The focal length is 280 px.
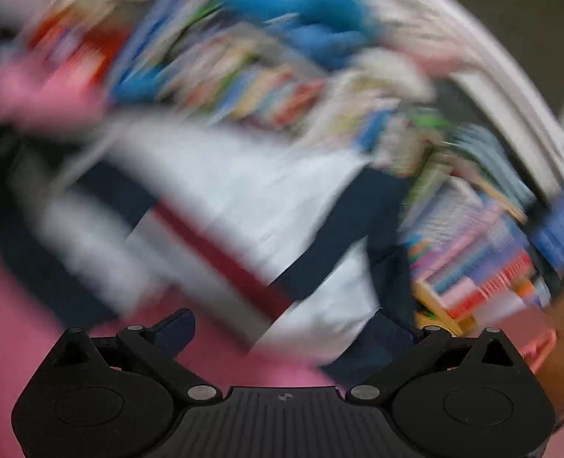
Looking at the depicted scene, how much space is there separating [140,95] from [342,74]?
331 mm

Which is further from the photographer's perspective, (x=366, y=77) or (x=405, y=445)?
(x=366, y=77)

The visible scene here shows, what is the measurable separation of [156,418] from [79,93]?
55.4 centimetres

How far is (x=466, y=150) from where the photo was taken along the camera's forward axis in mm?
437

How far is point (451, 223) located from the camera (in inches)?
16.06

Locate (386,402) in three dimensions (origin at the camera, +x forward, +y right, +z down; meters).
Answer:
(0.051, 0.024, 0.039)

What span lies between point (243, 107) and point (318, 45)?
6.42 inches

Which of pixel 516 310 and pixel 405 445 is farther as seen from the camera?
pixel 516 310

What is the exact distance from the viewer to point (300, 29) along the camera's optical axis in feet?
1.253

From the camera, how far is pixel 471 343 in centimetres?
7.3

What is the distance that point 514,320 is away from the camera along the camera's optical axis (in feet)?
1.136

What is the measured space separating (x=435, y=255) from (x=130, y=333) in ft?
1.549

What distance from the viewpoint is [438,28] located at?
42.0 cm

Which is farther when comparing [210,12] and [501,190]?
[501,190]

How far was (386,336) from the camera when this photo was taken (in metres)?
0.108

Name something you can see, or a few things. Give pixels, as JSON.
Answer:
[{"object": "jacket", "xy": [242, 197]}]

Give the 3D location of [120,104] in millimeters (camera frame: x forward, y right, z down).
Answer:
(362, -259, -205)

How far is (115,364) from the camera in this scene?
0.074 meters
